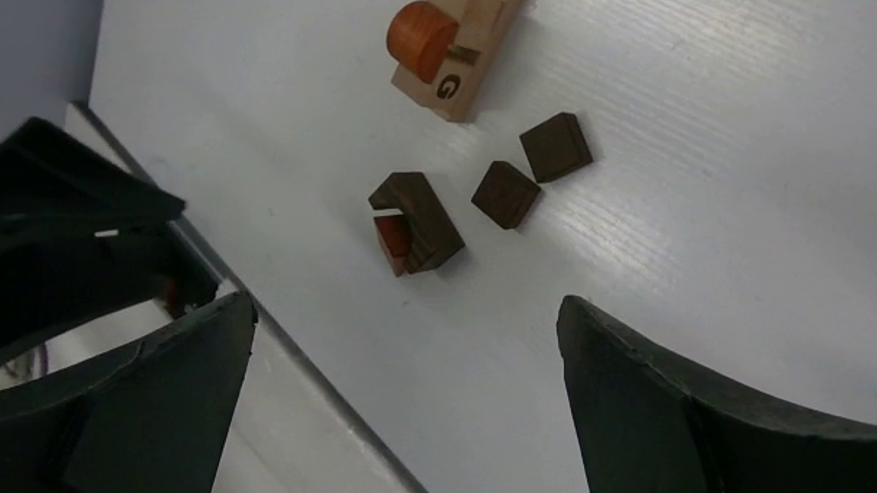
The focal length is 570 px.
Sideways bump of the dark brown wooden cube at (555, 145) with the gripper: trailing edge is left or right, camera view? Left
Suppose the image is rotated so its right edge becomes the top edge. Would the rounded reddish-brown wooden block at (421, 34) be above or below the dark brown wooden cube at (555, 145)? Below
